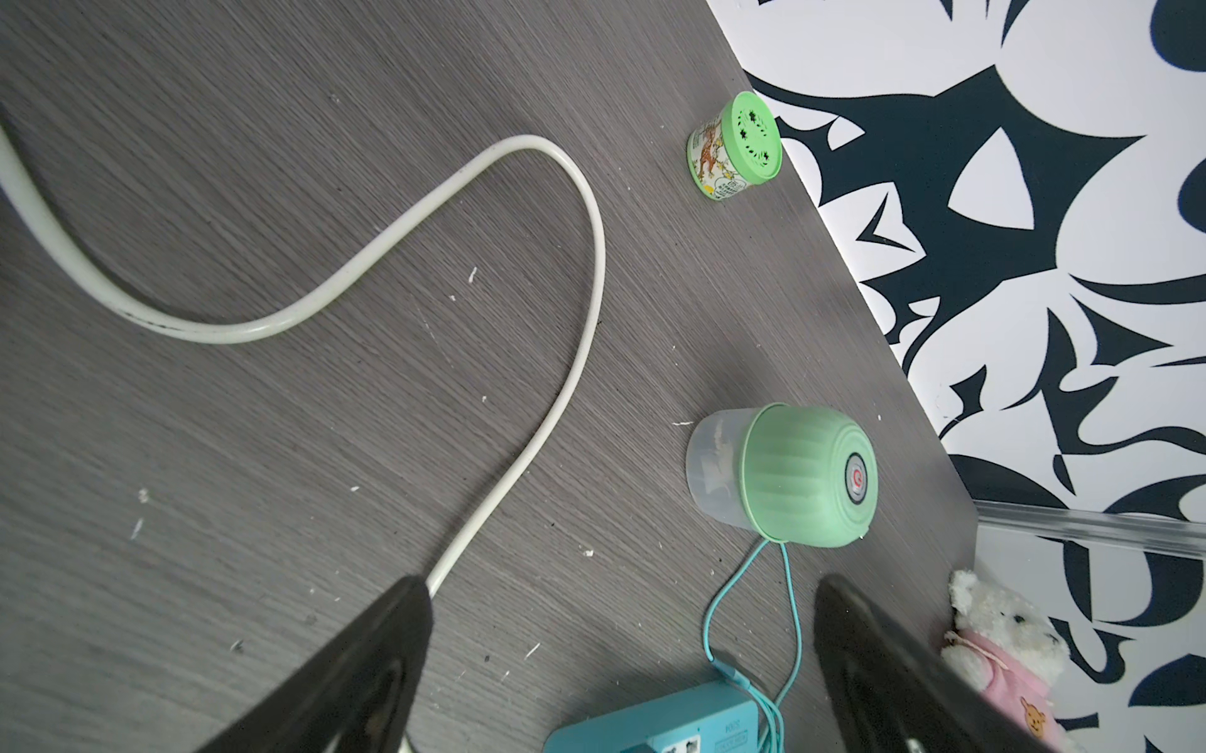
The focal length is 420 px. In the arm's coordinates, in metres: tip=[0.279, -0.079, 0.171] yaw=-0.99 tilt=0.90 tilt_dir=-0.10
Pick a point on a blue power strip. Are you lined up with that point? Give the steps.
Blue power strip: pixel (705, 720)
Spot straight below the gripper: (427, 514)
Offset right in the image ~ 0.173 m
Offset up in the image ~ -0.133 m
Image right, in the arm's axes = (cos(yaw), sin(yaw)) = (cos(-0.99), sin(-0.99)) = (0.549, -0.836)
Image up, in the arm's axes = (-sin(yaw), cos(yaw)) = (0.836, 0.549)
Move = offset right * image right + offset up * image up = 0.173 * (0.549, -0.836) + (-0.133) * (0.836, 0.549) = (-0.016, -0.218) m
New position = tip + move = (0.279, -0.079) + (-0.016, -0.218) = (0.263, -0.297) m
Distance to move = sqrt((-0.016)**2 + (-0.218)**2) = 0.219 m
Lined up (within 0.02 m)? 0.219 >= 0.02, so no
